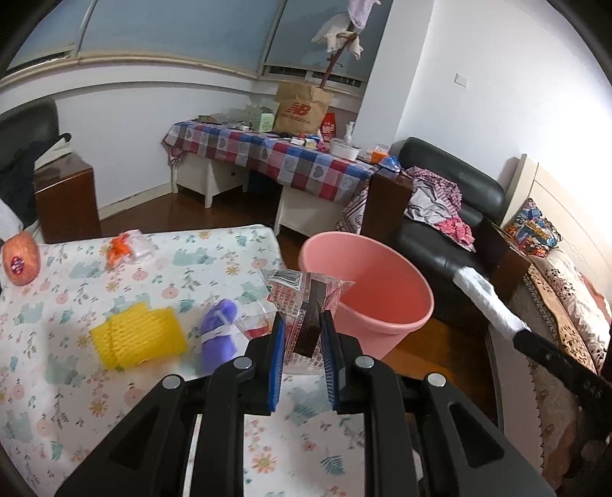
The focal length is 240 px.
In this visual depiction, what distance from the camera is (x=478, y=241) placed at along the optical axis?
108.0cm

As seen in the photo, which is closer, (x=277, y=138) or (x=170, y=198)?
(x=277, y=138)

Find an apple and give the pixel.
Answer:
[21, 260]

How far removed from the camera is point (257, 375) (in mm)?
77

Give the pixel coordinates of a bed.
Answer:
[566,306]

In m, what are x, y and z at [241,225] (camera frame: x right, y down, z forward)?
(-0.378, -0.206, 1.370)

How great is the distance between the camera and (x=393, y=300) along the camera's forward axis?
42.2 cm

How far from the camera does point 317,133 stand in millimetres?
1444

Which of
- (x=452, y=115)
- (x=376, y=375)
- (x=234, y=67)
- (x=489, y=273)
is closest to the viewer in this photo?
(x=376, y=375)

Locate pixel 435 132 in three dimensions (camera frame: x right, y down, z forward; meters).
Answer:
(0.902, -0.873, 1.261)

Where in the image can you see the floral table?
(57, 382)

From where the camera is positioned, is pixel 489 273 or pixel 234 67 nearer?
pixel 489 273

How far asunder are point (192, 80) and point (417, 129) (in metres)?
1.550

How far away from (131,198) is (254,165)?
86.2 centimetres

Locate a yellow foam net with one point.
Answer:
[138, 335]

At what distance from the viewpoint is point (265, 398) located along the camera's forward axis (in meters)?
0.066

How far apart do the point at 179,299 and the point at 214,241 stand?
125 mm

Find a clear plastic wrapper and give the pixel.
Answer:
(306, 302)

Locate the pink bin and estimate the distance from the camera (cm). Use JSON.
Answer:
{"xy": [367, 298], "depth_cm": 47.5}

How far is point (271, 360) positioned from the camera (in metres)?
0.083

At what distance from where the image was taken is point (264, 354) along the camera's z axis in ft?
0.285

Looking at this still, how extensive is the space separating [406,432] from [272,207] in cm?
168.9

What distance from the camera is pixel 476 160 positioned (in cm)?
120.8
